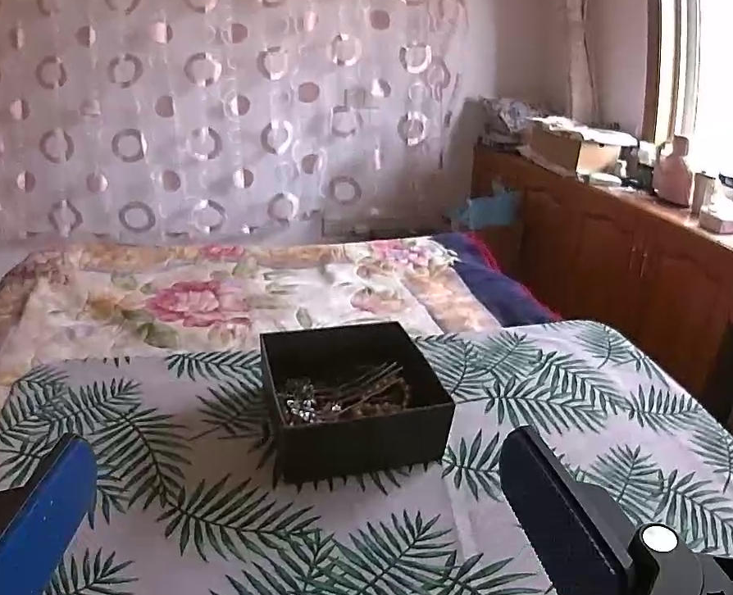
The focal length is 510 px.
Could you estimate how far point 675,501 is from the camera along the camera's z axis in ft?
1.10

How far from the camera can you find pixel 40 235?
1.89 meters

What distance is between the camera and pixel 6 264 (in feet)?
6.13

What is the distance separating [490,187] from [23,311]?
1973 millimetres

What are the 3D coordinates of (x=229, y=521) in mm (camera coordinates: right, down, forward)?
(-89, 153, 309)

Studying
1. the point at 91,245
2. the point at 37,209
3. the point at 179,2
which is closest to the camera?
the point at 91,245

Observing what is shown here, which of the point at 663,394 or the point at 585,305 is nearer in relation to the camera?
the point at 663,394

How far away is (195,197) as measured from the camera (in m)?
2.07

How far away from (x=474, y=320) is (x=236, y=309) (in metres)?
0.57

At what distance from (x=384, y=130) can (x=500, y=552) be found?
2.10 metres

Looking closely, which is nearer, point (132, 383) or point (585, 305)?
point (132, 383)

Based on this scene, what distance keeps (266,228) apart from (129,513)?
6.582 feet

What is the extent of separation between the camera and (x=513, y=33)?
218.8 cm

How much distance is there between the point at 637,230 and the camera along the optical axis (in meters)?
1.48

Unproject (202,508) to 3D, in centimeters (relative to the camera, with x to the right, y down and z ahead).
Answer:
(-11.1, 14.8, 31.6)

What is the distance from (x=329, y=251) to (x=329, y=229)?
31.12 inches

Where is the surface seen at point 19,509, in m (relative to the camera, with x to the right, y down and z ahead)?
(-0.063, 0.040, 0.071)

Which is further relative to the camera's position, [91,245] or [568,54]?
[568,54]

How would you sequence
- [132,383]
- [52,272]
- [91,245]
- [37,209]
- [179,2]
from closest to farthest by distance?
[132,383] → [52,272] → [91,245] → [179,2] → [37,209]

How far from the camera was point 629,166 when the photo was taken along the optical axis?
178.3 centimetres

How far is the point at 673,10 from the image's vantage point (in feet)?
5.17

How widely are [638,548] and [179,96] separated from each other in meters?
2.16

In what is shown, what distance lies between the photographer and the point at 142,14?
1.67 metres
